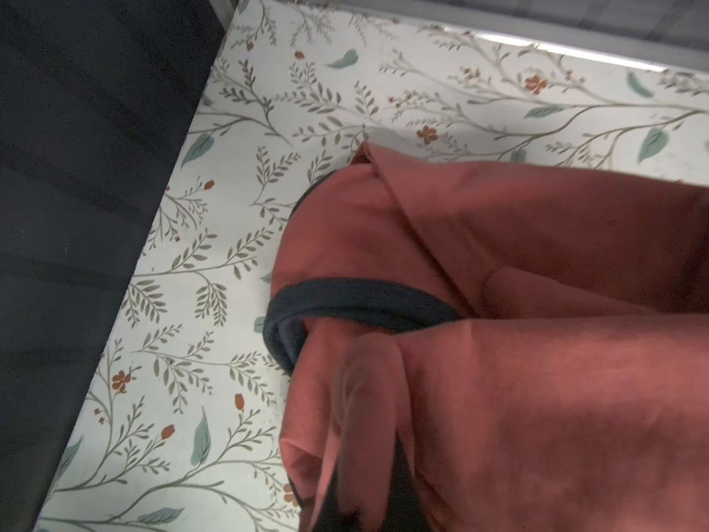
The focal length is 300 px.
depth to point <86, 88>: 209 mm
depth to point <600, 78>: 220 mm
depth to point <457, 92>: 229 mm
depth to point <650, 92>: 215 mm
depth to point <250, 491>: 191 mm
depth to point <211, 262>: 222 mm
